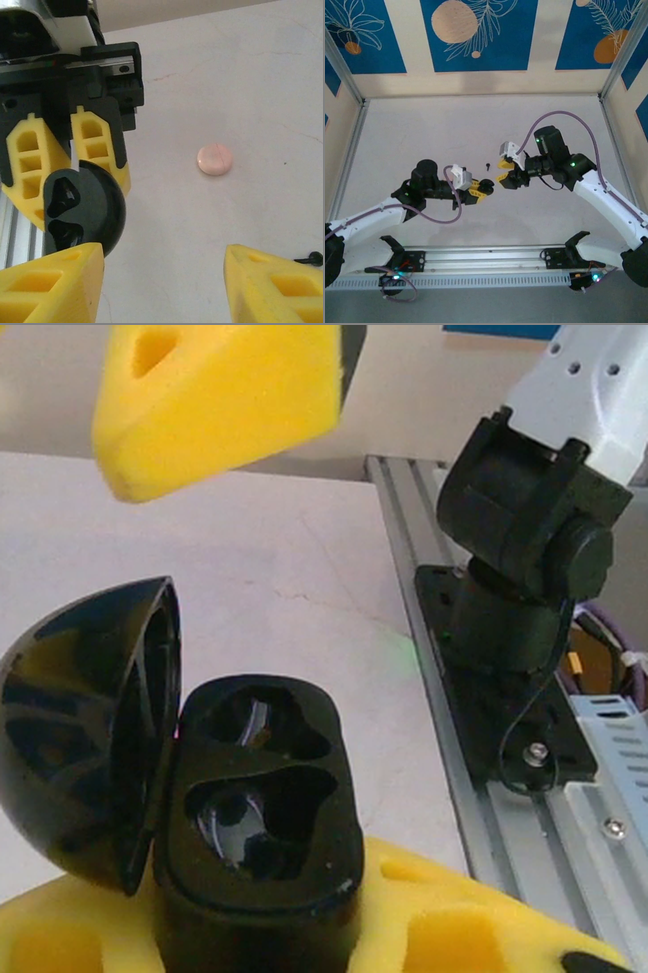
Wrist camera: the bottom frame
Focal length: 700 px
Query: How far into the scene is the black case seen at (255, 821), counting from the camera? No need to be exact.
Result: about 3 inches
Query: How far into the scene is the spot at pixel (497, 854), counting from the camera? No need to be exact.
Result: about 14 inches
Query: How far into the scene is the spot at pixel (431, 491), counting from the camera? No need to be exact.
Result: about 26 inches
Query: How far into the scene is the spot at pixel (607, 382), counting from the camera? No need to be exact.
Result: about 13 inches
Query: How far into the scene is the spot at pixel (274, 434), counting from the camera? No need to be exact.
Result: about 4 inches
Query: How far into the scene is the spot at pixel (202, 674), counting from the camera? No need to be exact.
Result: about 16 inches
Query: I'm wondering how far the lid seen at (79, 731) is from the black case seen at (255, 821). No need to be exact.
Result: about 1 inch
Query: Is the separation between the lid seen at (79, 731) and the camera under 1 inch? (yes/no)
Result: no
